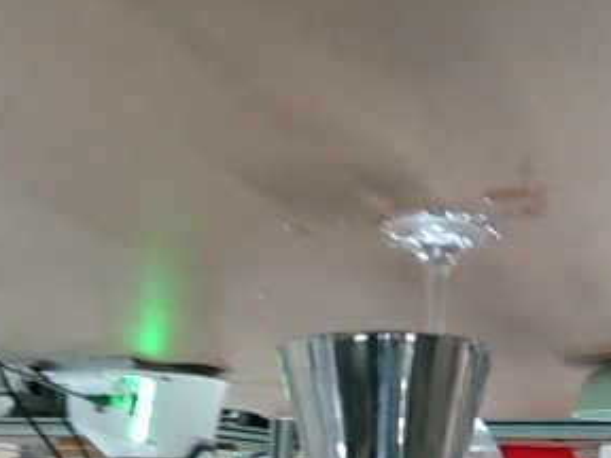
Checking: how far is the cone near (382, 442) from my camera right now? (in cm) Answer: Depth: 13.4 centimetres.
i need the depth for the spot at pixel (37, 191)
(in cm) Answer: It's about 43.8 centimetres away.
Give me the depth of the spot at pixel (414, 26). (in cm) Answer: Estimated at 26.1 centimetres.
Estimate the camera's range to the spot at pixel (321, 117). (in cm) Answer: It's roughly 32.9 centimetres from the lens.
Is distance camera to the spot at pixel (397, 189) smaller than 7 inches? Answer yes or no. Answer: No.
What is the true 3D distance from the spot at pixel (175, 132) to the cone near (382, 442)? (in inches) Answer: roughly 9.5 inches
